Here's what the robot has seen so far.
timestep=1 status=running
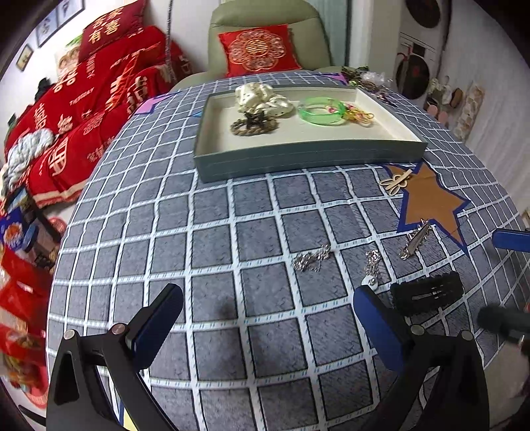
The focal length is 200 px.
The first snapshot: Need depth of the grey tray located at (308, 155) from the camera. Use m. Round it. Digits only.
0.20
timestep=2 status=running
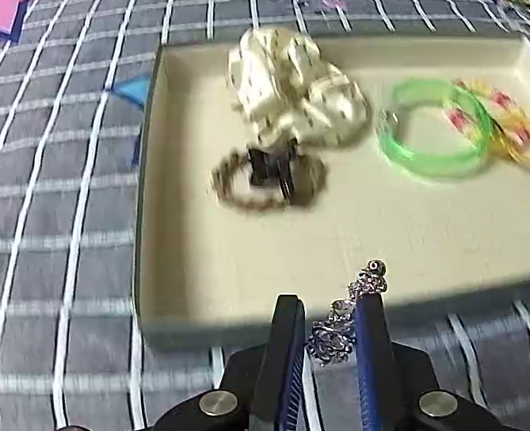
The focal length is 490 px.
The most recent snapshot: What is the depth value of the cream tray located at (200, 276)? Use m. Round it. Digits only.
0.25
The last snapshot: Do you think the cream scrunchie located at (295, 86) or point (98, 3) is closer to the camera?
cream scrunchie located at (295, 86)
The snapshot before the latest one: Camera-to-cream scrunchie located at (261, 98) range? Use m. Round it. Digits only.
0.27
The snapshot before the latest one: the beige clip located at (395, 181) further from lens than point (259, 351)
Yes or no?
yes
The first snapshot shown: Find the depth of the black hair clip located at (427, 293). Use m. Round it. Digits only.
0.12
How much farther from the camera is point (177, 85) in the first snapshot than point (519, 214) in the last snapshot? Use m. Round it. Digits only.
0.43
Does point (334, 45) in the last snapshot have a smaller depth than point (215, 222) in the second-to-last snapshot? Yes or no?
no
